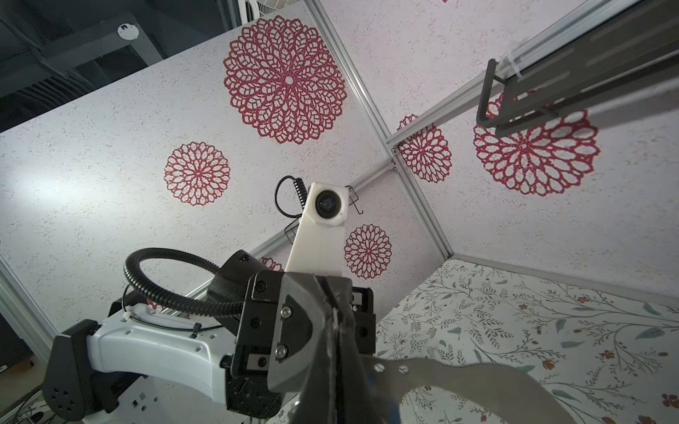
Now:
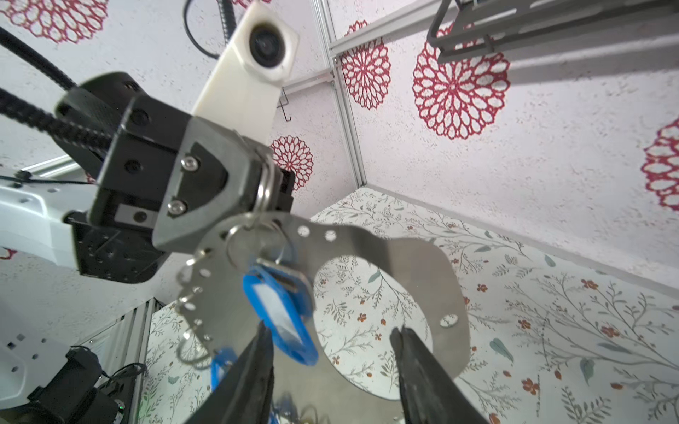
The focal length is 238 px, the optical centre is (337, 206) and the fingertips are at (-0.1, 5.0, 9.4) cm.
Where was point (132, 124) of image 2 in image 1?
[256, 293]
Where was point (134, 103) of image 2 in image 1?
[257, 278]
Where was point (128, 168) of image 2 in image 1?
[252, 324]
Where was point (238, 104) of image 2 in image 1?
[316, 250]
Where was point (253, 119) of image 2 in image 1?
[328, 256]
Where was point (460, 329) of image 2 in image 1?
out of view
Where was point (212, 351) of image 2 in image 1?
out of view
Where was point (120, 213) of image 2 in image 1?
[250, 361]
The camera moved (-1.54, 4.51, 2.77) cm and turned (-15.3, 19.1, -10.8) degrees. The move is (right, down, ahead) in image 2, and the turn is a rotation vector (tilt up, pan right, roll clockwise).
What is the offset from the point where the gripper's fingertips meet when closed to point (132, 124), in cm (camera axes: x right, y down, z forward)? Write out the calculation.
In image 1: (256, 293)
Lens distortion: small, but non-square pixels can throw off triangulation
Estimated depth: about 11.7 cm
Right of the camera: about -10.1 cm
Down from the camera: about -3.8 cm
Offset = (right, down, depth) - fingertips = (-10.1, -3.8, 11.7) - (-0.1, 5.0, 9.4) = (-10.0, -8.8, 2.3) cm
Would closing now pinch that exact spot? no
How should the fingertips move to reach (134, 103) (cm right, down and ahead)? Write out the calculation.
In image 1: (257, 278)
Lens distortion: small, but non-square pixels can throw off triangulation
Estimated depth: about 11.7 cm
Right of the camera: about -10.0 cm
Down from the camera: about -4.7 cm
Offset = (right, down, depth) - fingertips = (-10.0, -4.7, 11.7) - (-0.1, 5.0, 9.4) = (-9.9, -9.7, 2.3) cm
Would closing now pinch that exact spot? no
